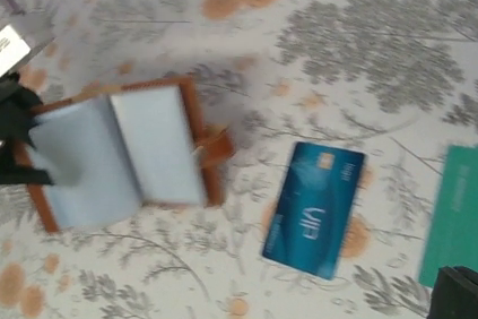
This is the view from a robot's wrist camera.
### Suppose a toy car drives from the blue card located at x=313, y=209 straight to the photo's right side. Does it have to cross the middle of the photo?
no

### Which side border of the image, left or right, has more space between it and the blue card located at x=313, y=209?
left

